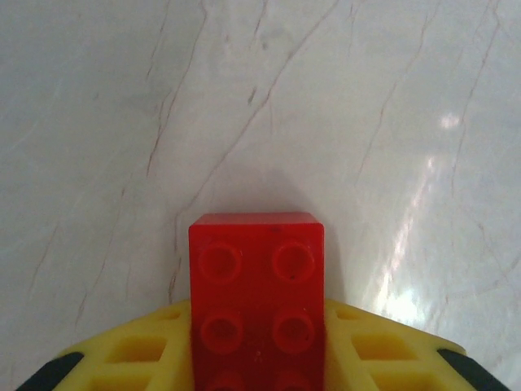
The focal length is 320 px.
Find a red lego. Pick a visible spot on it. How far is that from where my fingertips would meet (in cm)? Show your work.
Where the fingertips would meet: at (258, 317), depth ≈ 9.3 cm
Red lego: at (257, 262), depth ≈ 7.3 cm
Forward = object depth - fingertip depth = 7.3 - 9.3 = -2.0 cm
Right of the fingertips ≈ 0.0 cm
Down from the fingertips ≈ -2.0 cm
Distance = sqrt(forward^2 + right^2 + down^2) = sqrt((-2.0)^2 + 0.0^2 + (-2.0)^2) = 2.8 cm
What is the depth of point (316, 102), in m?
0.092
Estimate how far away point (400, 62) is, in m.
0.091
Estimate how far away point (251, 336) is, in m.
0.074
